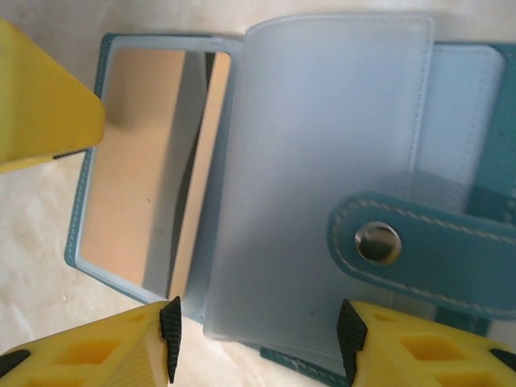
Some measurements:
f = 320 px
how much do i slide the jaws over and up or down so they're lined up on the snap strap near <435, 242>
[inches] Tell me briefly.
Answer:
Adjust 1.5 inches right and 1.3 inches up.
What's the sideways correction so the jaws line up with the frosted pale-blue sleeve near <322, 161>? [inches] Tell me briefly.
Answer:
I'd say 0.7 inches right.
How far forward is the frosted pale-blue sleeve near <322, 161>, measured from the fingertips along where the gripper points? [inches] Tell me briefly.
Answer:
Approximately 0.6 inches.
How far does the camera sit from the snap strap near <435, 242>? [inches] Tell me briefly.
Answer:
Its depth is about 2.8 inches.
